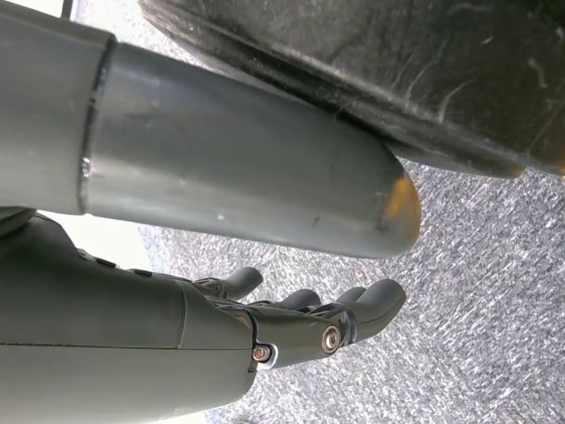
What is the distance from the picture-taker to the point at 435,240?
0.372 meters

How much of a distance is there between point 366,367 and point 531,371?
15.5 cm

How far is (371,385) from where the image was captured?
0.408 m

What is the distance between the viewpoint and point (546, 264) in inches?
12.34

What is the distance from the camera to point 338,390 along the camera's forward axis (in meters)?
0.433

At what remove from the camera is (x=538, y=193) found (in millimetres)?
320

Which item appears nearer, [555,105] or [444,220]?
[555,105]

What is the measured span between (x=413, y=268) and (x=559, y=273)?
0.122m

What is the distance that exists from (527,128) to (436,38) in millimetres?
18

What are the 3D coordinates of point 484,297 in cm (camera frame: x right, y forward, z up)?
(17.9, 34.2, -7.6)

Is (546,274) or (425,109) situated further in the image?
(546,274)

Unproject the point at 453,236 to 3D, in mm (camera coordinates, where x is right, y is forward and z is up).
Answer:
(160, 362, -23)

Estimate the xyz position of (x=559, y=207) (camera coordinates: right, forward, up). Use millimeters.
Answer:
(226, 310, 4)

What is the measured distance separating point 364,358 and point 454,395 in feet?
0.309

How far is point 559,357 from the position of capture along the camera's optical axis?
30.5cm

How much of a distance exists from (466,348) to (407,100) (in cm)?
36.5

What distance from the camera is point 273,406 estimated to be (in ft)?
1.613

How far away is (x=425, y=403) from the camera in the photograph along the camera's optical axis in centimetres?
37.1

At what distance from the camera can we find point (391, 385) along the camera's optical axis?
39.3cm

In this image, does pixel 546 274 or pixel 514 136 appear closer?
pixel 514 136

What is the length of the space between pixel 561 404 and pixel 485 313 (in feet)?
0.282
